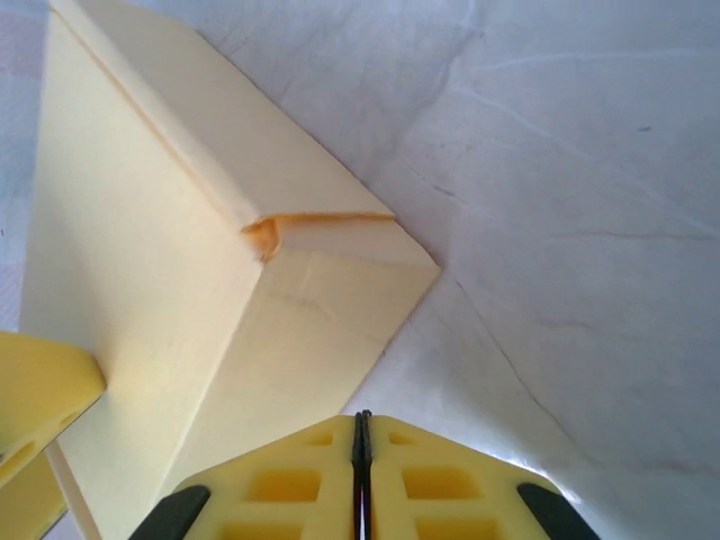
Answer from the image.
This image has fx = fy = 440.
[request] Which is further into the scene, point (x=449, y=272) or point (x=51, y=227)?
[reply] Point (x=51, y=227)
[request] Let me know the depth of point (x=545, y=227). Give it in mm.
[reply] 84 millimeters
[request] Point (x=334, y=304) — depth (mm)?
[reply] 87 millimeters
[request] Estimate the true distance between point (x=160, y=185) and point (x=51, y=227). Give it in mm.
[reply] 72 millimeters
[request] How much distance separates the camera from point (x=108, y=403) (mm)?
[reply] 128 millimeters
